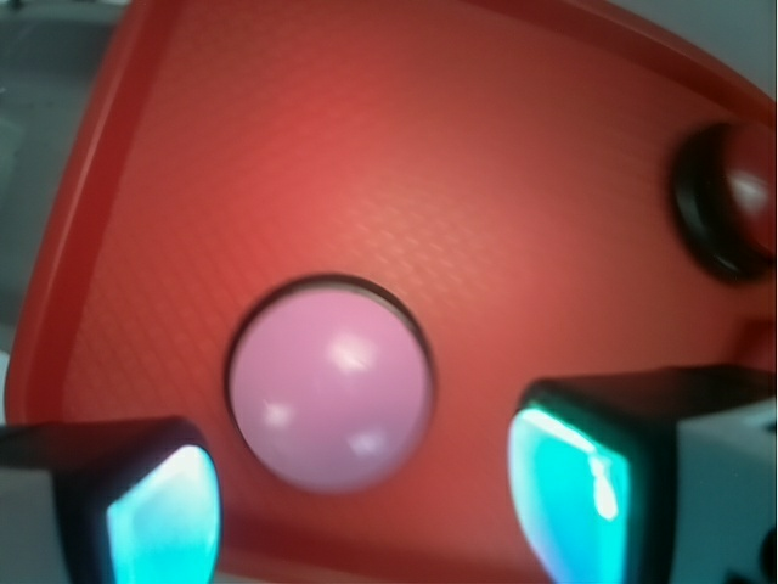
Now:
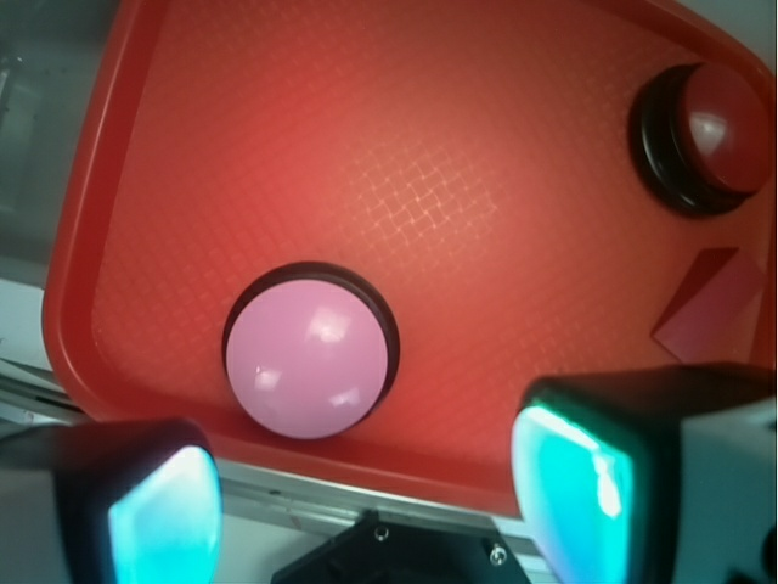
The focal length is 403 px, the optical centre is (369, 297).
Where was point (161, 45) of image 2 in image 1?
[160, 82]
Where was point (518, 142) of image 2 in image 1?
[551, 201]
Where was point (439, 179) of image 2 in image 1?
[466, 239]
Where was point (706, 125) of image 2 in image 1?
[749, 188]
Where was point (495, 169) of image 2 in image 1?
[527, 230]
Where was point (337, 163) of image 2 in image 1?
[354, 219]
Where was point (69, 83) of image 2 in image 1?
[56, 118]
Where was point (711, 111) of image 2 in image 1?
[754, 174]
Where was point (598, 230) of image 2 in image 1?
[637, 298]
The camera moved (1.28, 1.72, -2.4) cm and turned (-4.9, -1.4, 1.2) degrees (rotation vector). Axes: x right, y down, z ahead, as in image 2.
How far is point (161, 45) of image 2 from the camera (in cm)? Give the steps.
Same point in image 1: (160, 82)
Lens distortion: too large to triangulate
Depth ≈ 19.4 cm
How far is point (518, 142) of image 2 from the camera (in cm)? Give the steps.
Same point in image 1: (551, 201)
Lens distortion: small
Without the rotation = (551, 201) rotated by (4.9, 1.4, -1.2) degrees = (565, 158)
Parallax in x = 565 − 518 = 47 px
Pixels from centre = 565 − 369 = 196 px
Depth = (focal length × move right − pixels from centre × move ahead) ÷ parallax = (403 × 1.28 − 196 × (-2.4)) ÷ 47 = (515.84 − (-470.4)) ÷ 47 = 986.24 ÷ 47 = 21.0 cm
